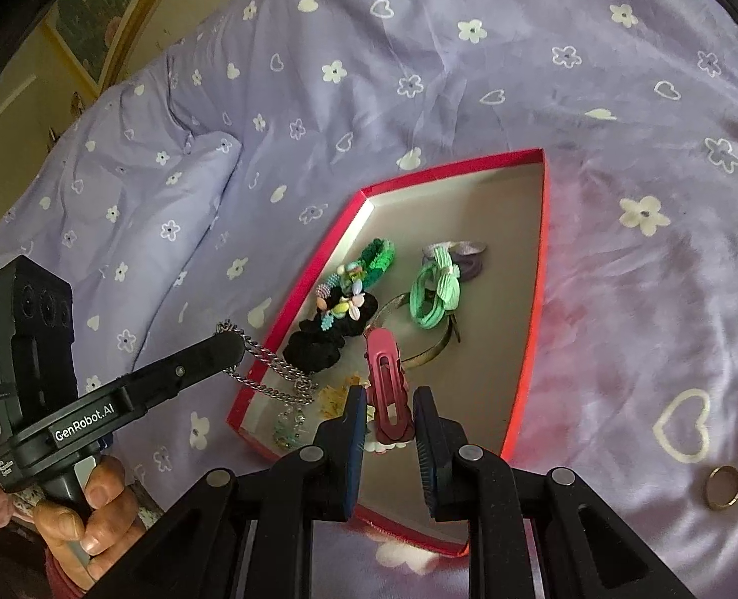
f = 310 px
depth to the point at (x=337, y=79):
43 centimetres
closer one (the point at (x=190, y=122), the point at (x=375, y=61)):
the point at (x=375, y=61)
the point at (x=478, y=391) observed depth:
15 centimetres
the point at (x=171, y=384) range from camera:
12 centimetres
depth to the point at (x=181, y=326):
43 centimetres
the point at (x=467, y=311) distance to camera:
19 centimetres
